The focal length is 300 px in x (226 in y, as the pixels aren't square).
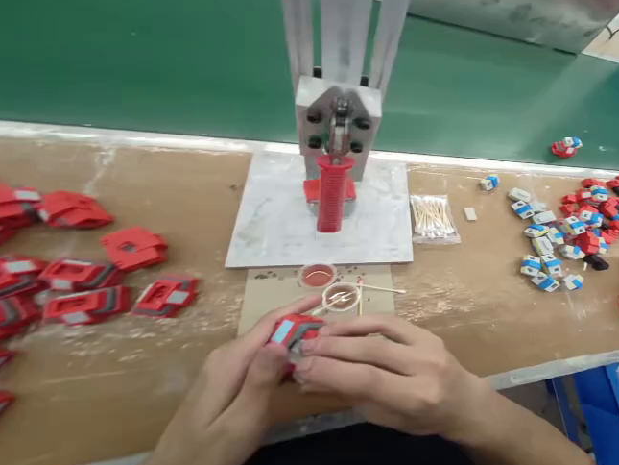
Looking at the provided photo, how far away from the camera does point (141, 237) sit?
399mm

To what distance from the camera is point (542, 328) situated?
34.1cm

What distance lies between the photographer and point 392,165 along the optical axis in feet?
1.405

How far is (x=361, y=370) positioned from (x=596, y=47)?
4.947 ft

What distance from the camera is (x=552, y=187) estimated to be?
418 mm

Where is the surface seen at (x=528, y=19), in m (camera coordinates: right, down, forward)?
(0.505, -0.716, 0.547)

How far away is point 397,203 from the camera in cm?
39.9

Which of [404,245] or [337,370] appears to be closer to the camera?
[337,370]

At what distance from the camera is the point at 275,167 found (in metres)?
0.416

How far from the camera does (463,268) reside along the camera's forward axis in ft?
1.242

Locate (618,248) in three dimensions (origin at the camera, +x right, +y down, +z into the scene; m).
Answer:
(0.510, 0.051, 0.371)

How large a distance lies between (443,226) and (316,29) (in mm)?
309

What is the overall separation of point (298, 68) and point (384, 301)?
1.042ft

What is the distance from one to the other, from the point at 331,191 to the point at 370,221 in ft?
0.539

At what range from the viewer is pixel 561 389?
0.489 meters

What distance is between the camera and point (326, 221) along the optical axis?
26.5 centimetres

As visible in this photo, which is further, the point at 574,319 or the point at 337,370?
the point at 574,319

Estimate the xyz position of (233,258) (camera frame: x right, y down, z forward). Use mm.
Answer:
(-72, 34, 390)

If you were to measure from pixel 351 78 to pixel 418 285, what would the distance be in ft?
1.006

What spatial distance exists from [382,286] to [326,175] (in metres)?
0.218
